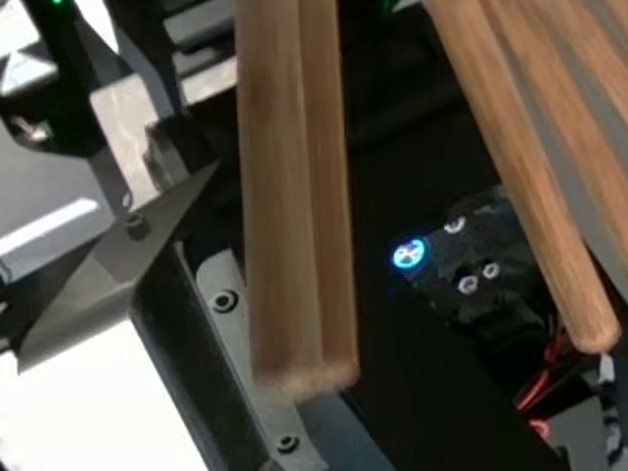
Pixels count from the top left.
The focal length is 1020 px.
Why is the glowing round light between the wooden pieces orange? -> It isn't orange; it's blue.
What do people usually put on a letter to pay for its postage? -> A stamp
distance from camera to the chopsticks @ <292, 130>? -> 0.111 m.
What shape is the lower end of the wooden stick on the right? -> It is rounded, like the end of a dowel.
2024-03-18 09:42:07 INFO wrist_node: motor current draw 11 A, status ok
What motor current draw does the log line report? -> 11 A
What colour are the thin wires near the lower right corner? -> The thin wires there are red.
